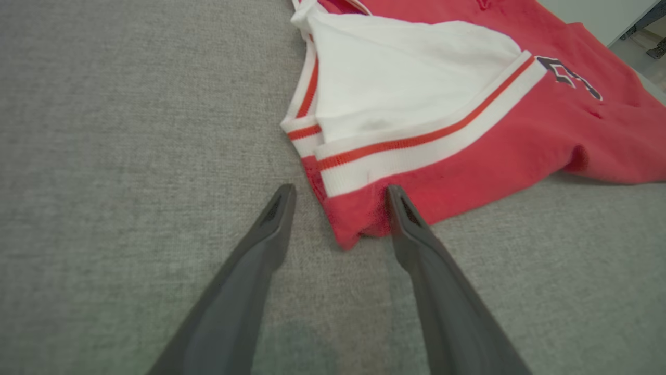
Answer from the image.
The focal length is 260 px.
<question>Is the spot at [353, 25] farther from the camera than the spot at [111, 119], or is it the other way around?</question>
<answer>That would be the spot at [353, 25].</answer>
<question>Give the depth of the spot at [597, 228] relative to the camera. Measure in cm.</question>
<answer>Maybe 13.2 cm.</answer>
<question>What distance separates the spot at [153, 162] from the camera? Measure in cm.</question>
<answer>About 9.0 cm from the camera.</answer>
